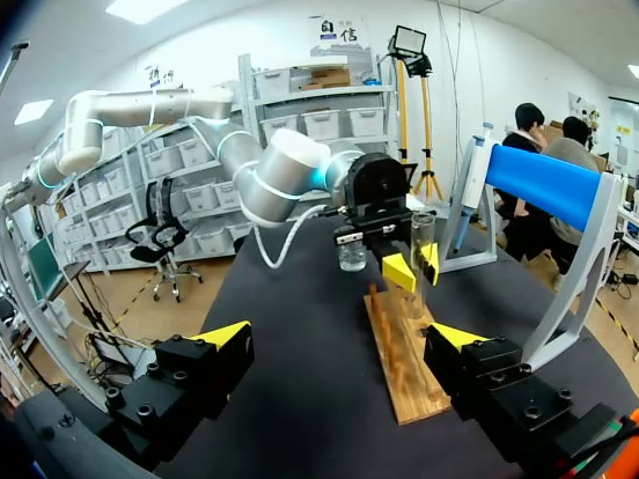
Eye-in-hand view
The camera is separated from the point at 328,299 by 45.2 cm.
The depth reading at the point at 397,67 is 144.6 cm.
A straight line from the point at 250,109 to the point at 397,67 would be 117.3 cm long.
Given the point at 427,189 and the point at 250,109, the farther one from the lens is the point at 427,189.
